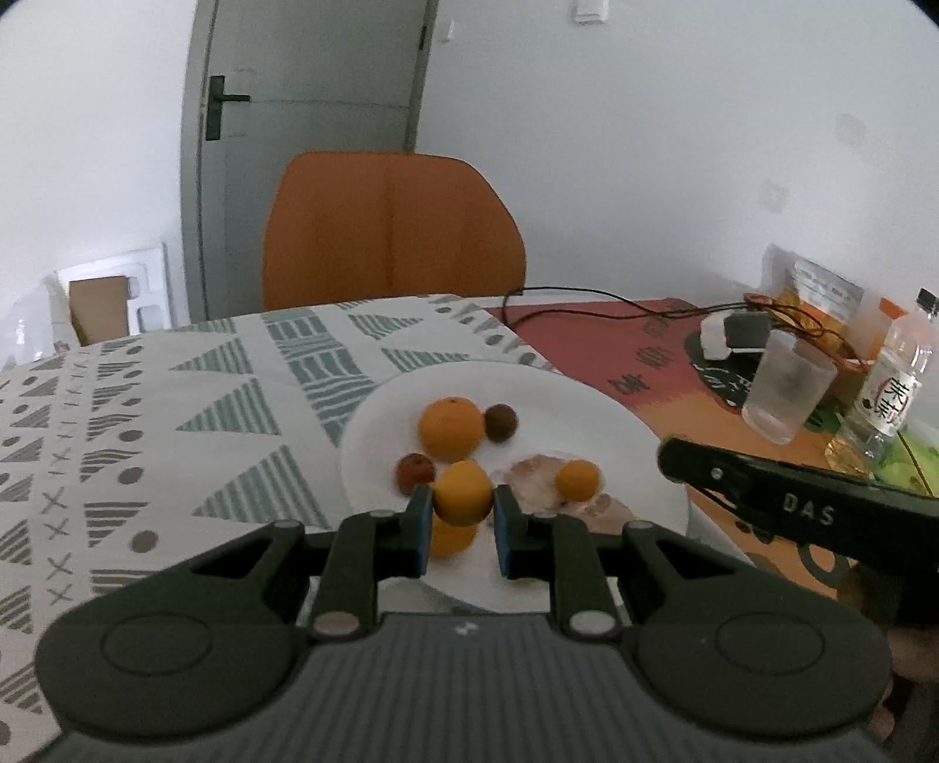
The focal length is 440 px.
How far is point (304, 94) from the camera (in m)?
1.186
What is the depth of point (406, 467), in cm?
24.2
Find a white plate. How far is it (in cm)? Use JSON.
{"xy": [562, 414], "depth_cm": 31.1}
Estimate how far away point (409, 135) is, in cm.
148.3
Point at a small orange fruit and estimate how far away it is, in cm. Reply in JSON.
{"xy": [451, 430], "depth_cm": 26.4}
